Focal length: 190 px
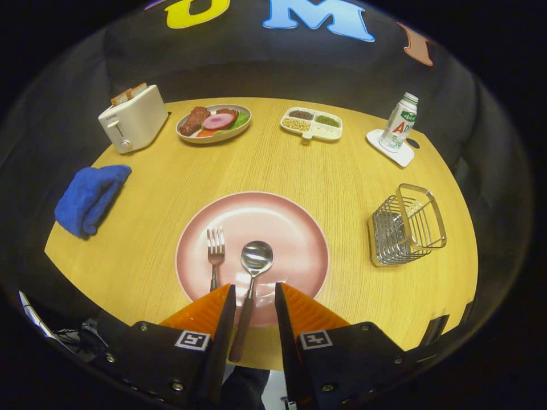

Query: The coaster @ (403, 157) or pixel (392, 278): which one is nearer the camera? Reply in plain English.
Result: Pixel (392, 278), it seems.
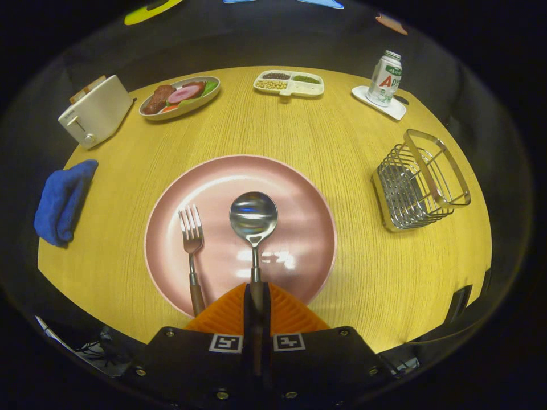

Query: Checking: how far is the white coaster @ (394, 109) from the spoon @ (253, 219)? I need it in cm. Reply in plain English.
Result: 45.3 cm or so.
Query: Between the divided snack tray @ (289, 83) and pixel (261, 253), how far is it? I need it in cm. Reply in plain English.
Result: ~41.6 cm
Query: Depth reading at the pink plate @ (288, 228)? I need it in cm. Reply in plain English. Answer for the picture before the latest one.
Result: It's about 25.6 cm away.
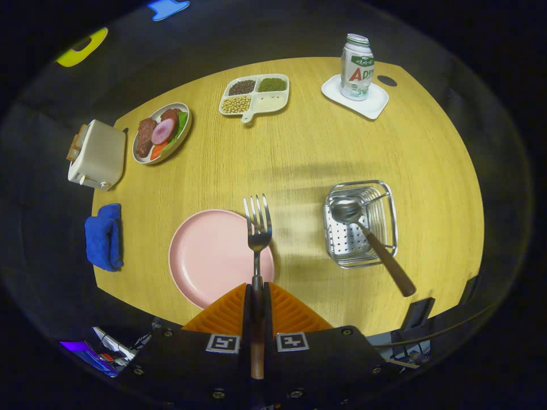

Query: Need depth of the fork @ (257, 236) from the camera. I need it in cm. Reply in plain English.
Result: That's 15.2 cm.
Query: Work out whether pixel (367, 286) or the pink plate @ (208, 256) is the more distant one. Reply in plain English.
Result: Looks like the pink plate @ (208, 256).
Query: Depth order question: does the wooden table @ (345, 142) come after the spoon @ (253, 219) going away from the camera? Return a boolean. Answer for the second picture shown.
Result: True
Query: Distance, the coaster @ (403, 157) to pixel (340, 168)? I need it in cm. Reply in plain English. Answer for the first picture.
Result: Roughly 22.0 cm.
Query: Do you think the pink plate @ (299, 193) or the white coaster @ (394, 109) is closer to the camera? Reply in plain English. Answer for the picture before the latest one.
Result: the pink plate
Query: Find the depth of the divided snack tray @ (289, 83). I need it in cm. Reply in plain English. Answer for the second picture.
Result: Looks like 34.5 cm.
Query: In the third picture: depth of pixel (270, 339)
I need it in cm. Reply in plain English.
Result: It's roughly 6.5 cm from the lens.
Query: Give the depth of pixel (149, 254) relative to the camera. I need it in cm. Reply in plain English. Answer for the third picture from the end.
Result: Looks like 22.9 cm.
